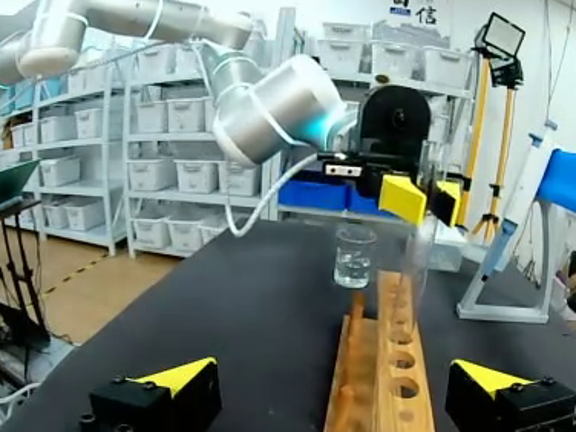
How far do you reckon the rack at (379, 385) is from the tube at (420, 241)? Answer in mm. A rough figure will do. 106
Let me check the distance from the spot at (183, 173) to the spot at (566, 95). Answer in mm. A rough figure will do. 3098
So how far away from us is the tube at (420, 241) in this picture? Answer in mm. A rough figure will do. 217
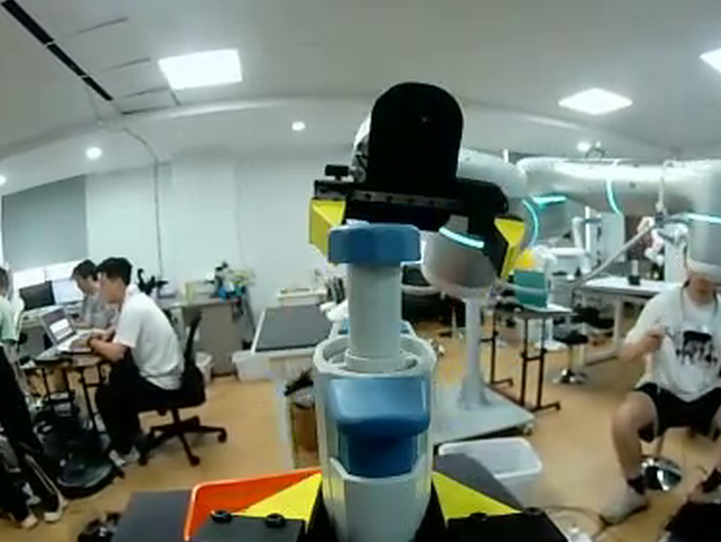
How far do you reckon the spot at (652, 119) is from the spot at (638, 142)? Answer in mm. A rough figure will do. 1152
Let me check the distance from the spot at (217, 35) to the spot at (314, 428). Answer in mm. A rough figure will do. 2581
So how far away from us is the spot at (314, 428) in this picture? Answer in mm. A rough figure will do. 2272
